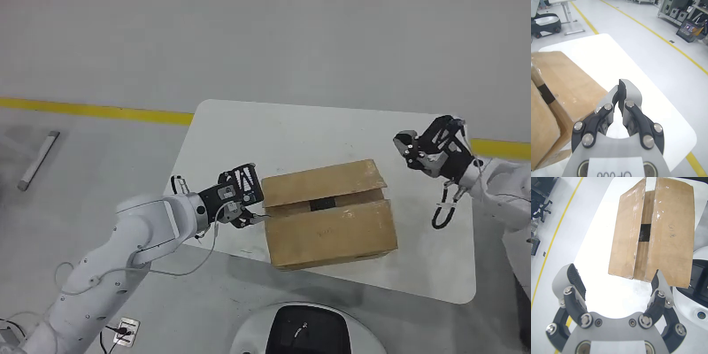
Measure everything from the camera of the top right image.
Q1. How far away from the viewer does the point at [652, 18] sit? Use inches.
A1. 102.0

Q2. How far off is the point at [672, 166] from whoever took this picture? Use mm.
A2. 280

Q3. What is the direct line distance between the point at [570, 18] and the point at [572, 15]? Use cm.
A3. 117.8

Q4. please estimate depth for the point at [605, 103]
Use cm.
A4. 9.3

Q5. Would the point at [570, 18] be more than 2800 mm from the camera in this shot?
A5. no

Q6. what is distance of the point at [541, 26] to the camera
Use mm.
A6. 1420

